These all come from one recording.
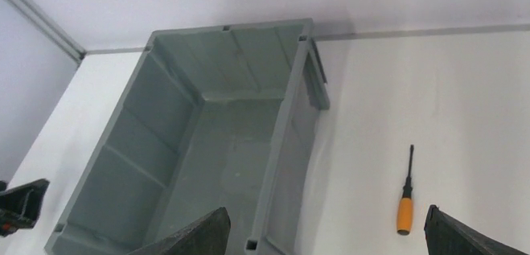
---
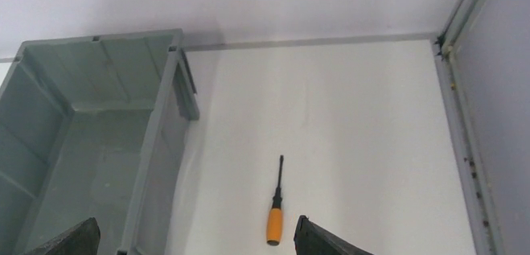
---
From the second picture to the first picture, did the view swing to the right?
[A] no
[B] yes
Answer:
A
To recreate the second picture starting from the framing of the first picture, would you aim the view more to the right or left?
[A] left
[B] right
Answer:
B
